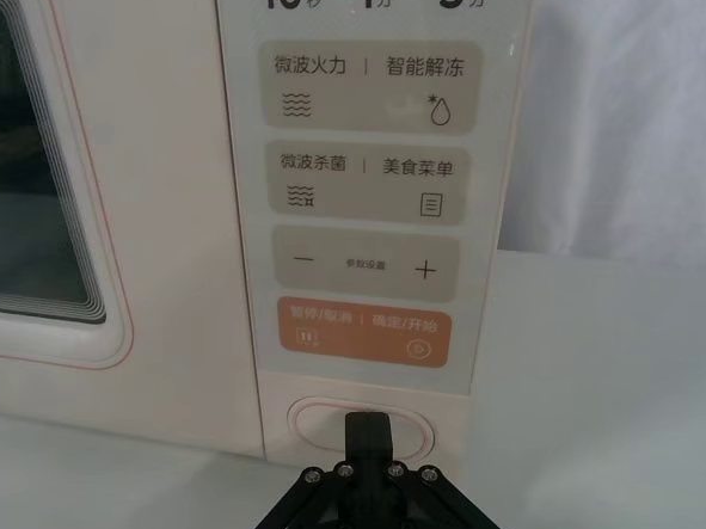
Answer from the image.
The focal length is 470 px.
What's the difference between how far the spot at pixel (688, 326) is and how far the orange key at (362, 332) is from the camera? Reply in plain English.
Something like 16 cm.
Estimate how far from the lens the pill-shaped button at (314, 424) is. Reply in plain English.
I'd estimate 19 cm.
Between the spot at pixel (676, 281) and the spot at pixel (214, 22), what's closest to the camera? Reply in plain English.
Looks like the spot at pixel (214, 22).
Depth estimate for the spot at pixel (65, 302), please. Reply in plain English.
Approximately 19 cm.
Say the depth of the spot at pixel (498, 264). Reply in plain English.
About 39 cm from the camera.
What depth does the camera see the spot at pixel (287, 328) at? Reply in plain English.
17 cm.
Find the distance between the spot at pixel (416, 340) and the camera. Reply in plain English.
It's roughly 16 cm from the lens.
